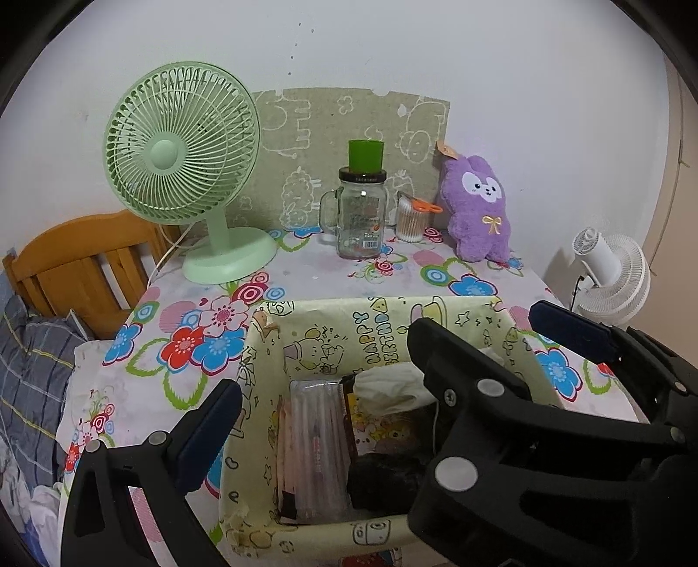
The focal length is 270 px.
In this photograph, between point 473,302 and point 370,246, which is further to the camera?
point 370,246

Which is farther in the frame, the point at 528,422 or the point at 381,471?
the point at 381,471

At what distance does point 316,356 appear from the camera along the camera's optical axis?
0.704 ft

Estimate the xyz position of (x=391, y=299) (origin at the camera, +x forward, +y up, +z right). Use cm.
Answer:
(19.4, 0.4, 2.9)

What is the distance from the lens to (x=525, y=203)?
0.536 metres

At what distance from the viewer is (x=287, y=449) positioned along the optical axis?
157mm

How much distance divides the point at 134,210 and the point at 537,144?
791 mm

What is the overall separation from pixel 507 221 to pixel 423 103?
27.7 cm

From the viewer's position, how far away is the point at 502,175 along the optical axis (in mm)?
491

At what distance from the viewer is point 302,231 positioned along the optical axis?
20.01 inches

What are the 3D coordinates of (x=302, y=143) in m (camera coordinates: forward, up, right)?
(0.424, 0.298, -0.091)

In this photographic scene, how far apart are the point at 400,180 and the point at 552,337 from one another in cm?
46.0

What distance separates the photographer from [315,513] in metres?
0.128

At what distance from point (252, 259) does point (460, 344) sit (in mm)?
383

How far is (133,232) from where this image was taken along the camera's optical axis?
422 millimetres

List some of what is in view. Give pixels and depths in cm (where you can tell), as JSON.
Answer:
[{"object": "glass jar", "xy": [360, 218]}, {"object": "clear plastic packet", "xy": [314, 436]}, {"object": "white cloth", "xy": [393, 384], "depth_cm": 15.7}, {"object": "white fan", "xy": [611, 271]}, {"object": "purple plush rabbit", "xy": [478, 214], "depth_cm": 41.5}, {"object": "wooden headboard", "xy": [79, 271]}]

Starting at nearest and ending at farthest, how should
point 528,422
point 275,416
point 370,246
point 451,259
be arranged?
point 528,422 < point 275,416 < point 370,246 < point 451,259

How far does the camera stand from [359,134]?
42.5 cm
